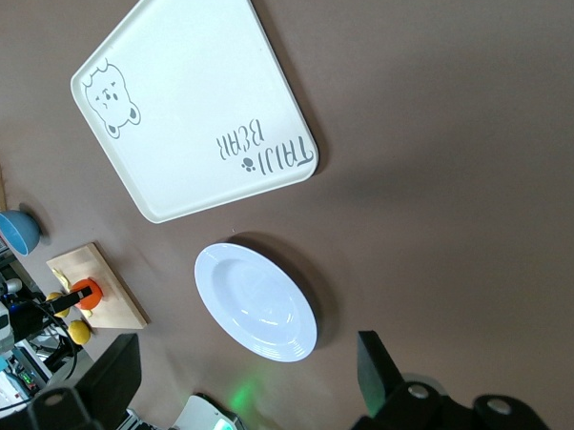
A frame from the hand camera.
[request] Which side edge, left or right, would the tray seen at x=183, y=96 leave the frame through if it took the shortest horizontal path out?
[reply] Left
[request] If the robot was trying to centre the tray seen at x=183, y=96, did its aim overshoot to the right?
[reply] Yes
